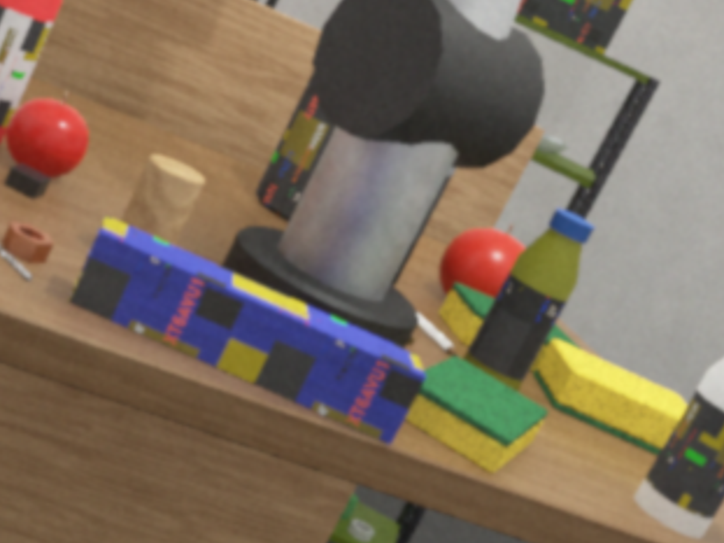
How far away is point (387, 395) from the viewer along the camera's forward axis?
787 millimetres

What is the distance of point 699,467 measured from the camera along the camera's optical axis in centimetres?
90.2

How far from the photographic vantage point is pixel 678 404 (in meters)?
1.10

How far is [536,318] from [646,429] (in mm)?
136

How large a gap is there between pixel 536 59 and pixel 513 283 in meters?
0.17

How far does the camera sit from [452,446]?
0.84m

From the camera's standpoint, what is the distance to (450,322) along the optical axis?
1127 mm

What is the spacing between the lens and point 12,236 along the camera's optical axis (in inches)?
30.63

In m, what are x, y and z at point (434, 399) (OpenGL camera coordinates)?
(0.043, -0.078, -0.842)

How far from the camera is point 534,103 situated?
93.4 centimetres

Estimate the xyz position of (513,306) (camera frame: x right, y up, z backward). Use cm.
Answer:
(10.7, -2.4, -99.7)

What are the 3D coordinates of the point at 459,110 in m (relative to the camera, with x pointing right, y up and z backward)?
(0.062, 0.104, -0.883)

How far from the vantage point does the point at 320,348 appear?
775mm

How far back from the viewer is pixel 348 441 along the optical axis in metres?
0.79
